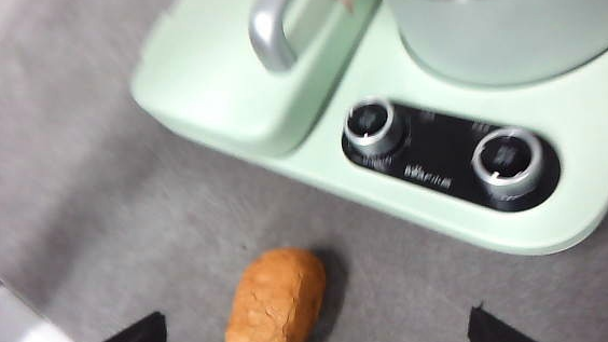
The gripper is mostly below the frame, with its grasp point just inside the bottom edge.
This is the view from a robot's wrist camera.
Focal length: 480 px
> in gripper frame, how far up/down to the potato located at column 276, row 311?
10.4 centimeters down
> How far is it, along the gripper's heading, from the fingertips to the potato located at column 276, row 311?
Roughly 16.6 centimeters
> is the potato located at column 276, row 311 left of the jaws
Yes
